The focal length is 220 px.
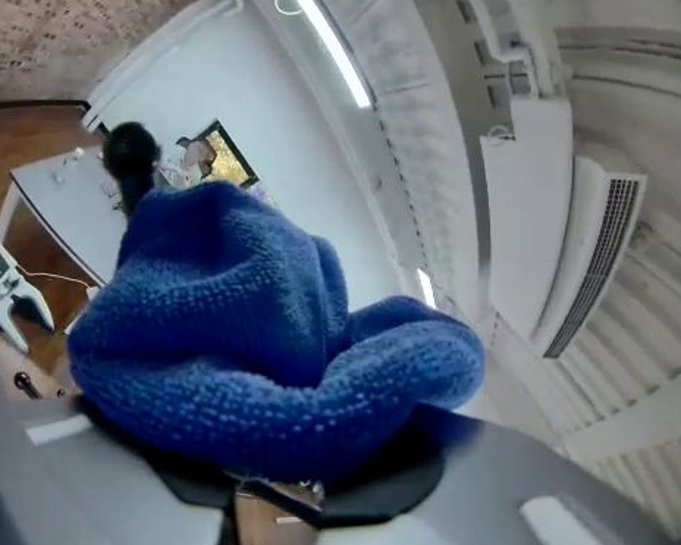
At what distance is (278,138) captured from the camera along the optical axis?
2380 millimetres

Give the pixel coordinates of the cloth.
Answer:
(253, 323)

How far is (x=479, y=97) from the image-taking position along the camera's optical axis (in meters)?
0.963

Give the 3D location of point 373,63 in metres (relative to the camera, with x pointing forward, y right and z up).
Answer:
(1.641, 0.411, 1.982)

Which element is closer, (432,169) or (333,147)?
(432,169)

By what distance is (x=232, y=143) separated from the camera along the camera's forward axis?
2.262m

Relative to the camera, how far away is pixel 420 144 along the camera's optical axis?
2.010m

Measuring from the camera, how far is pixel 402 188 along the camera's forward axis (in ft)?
9.739

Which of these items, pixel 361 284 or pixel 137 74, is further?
pixel 361 284

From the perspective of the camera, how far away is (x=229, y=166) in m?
2.566

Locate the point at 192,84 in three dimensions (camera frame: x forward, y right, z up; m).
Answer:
(1.664, -1.620, 2.179)

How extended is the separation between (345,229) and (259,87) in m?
2.297

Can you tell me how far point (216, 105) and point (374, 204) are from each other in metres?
2.261

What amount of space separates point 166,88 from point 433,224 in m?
3.749

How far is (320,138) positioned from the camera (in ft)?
8.328

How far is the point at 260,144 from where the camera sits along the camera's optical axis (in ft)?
7.726

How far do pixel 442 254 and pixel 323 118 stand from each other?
2.433 meters

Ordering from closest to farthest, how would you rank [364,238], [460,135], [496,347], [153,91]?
[460,135] < [153,91] < [496,347] < [364,238]
